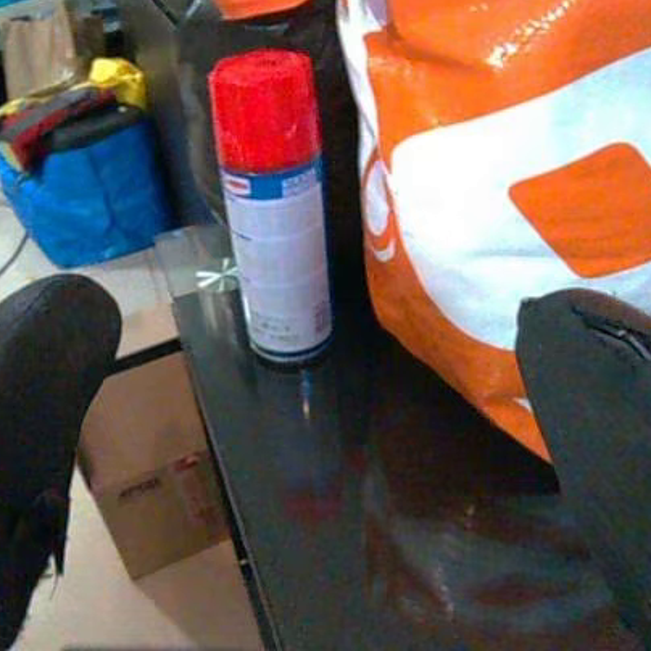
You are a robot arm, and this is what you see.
(1) What is the real-world size of the red-capped spray can at its longest?
Solution: Roughly 197 mm.
(2) Is the red-capped spray can's width under 100 mm? Write 1 for yes and 0 for no.
Solution: 1
